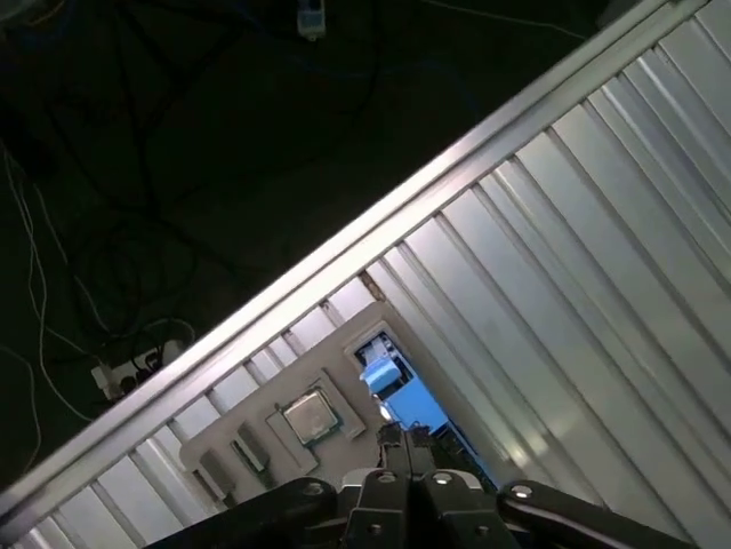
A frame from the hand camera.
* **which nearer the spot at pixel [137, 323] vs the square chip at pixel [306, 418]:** the square chip at pixel [306, 418]
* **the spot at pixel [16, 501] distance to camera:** 36.1 centimetres
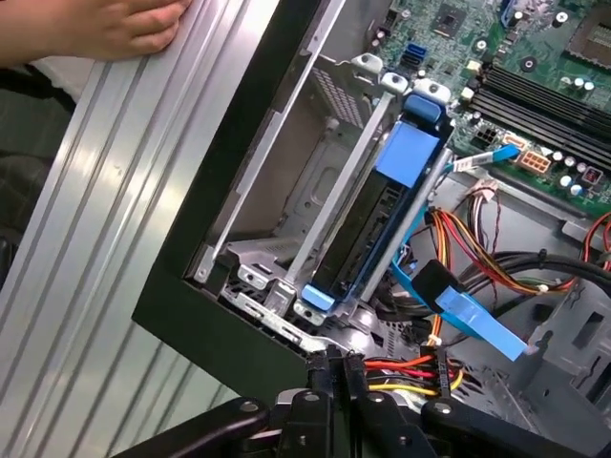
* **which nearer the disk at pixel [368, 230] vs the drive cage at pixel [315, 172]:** the disk
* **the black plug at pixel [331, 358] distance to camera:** 15.5 centimetres
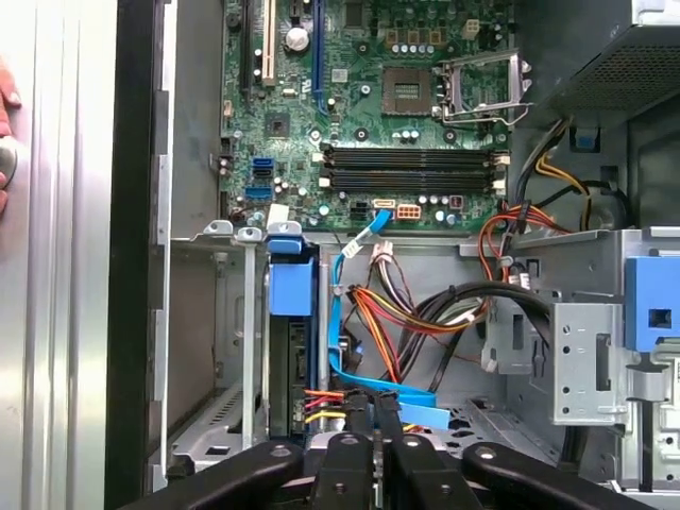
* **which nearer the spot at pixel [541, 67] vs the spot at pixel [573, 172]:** the spot at pixel [541, 67]
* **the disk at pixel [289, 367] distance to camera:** 22.0 centimetres
